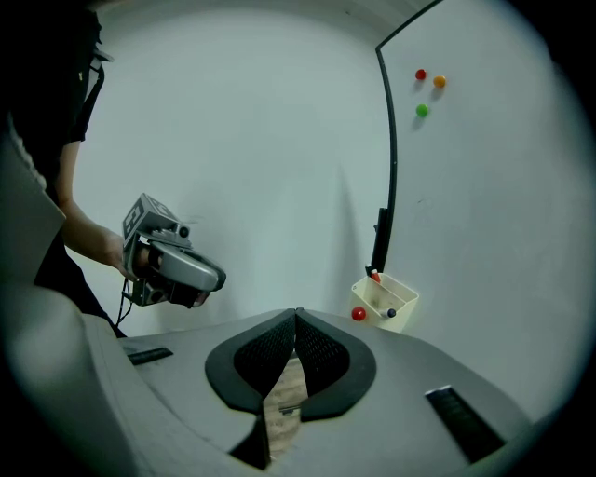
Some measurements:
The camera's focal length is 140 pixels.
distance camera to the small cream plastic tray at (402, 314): 0.218 meters
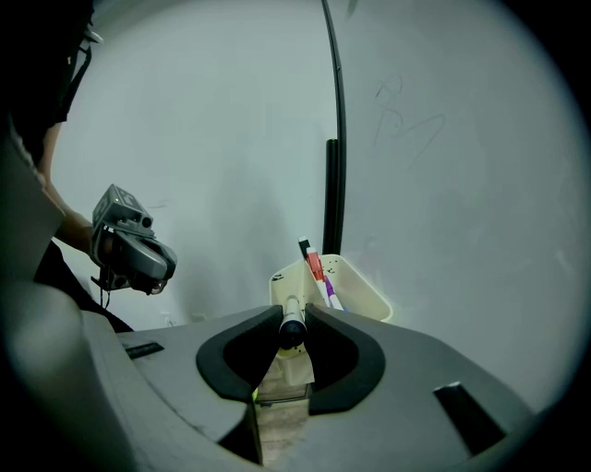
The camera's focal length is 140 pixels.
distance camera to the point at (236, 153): 0.530 meters
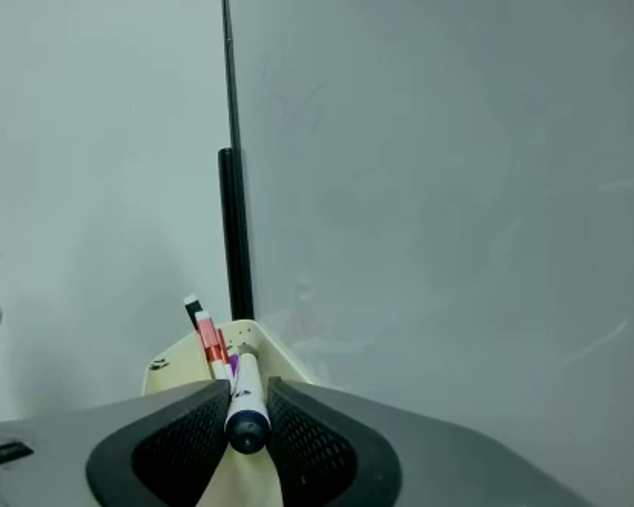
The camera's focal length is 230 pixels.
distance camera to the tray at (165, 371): 0.159 meters
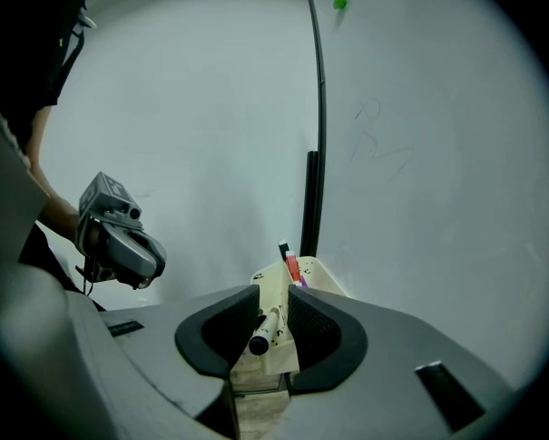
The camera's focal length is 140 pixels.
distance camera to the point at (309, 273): 0.220 meters
